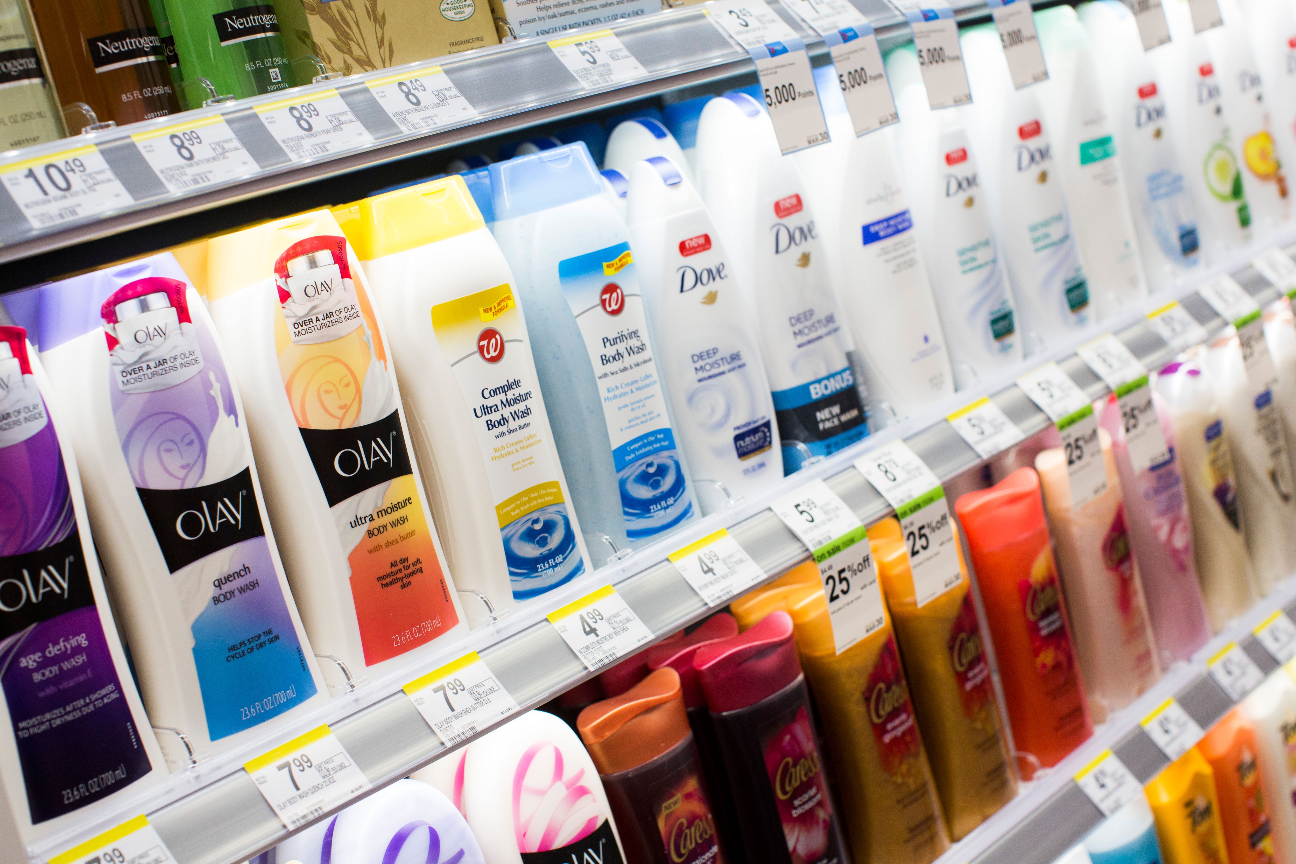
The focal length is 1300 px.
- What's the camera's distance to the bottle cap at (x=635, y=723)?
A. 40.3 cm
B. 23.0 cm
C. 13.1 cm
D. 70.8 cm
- D
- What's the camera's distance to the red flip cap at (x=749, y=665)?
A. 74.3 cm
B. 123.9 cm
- A
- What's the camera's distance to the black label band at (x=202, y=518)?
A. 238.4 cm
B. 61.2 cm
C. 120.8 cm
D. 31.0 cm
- B
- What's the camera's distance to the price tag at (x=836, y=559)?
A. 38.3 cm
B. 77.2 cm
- B
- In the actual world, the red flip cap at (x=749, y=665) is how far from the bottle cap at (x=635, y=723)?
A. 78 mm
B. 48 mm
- A
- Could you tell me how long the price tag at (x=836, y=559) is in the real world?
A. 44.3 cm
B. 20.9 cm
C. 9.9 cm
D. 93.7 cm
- C
